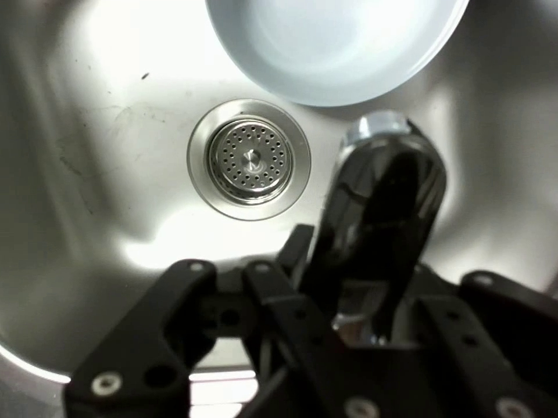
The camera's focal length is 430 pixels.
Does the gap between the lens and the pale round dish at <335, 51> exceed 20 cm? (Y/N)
Y

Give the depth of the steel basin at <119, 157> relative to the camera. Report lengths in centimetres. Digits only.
40.9

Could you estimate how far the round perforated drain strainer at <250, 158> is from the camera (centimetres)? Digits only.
40.0

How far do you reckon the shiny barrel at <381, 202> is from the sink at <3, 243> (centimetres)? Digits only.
34.9

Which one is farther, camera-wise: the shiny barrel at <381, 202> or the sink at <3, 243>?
sink

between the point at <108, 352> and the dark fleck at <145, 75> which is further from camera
dark fleck at <145, 75>

